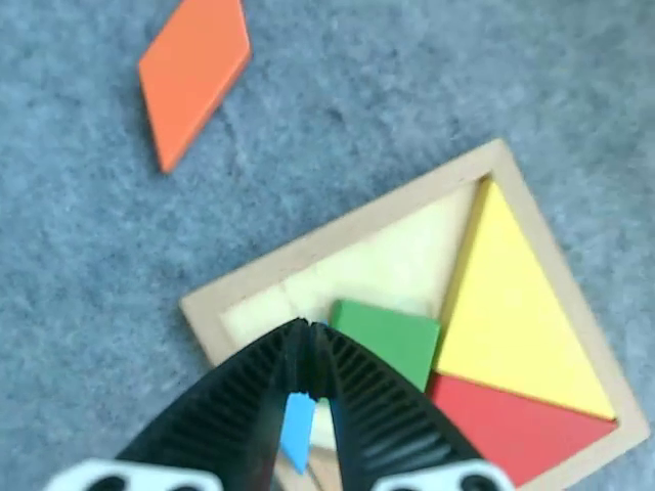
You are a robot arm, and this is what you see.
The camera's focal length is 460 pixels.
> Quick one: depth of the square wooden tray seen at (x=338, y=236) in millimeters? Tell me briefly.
151 mm from the camera.
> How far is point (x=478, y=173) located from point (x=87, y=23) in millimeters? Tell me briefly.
136 mm
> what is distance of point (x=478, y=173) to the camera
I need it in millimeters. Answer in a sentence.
I'd say 155 mm.
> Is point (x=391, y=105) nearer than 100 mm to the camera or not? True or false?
false
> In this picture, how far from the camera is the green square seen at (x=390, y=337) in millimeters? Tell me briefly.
About 150 mm from the camera.
